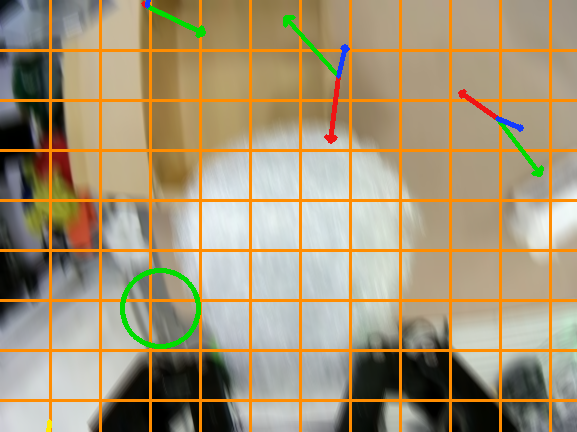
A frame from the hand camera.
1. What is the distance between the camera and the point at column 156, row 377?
9.1 cm
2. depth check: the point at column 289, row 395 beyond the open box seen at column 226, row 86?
nope
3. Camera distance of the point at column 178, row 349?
172.1 cm
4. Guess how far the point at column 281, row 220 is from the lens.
9.3 cm
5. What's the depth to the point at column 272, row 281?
9.5 cm
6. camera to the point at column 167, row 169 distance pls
35.8 cm
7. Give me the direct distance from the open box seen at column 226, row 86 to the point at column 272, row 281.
33.2 cm
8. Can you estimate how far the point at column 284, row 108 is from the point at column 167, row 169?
15.4 cm
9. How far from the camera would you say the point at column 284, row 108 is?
36.9 cm
